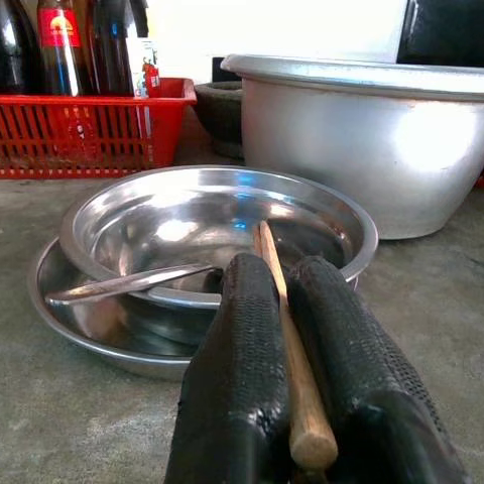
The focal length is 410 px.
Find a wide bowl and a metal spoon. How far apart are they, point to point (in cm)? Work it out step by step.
Wide bowl: pixel (168, 217), depth ≈ 25.4 cm
Metal spoon: pixel (90, 292), depth ≈ 15.9 cm
Offset in the image plane ≈ 3.6 cm
Depth offset = 25.4 - 15.9 = 9.5 cm
Straight-line distance = sqrt(offset in the image plane^2 + depth offset^2) = sqrt(3.6^2 + 9.5^2) = 10.2 cm
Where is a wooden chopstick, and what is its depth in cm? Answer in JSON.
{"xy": [312, 441], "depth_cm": 5.6}
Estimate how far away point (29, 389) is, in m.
0.169
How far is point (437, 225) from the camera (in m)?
0.314
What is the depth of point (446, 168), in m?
0.273
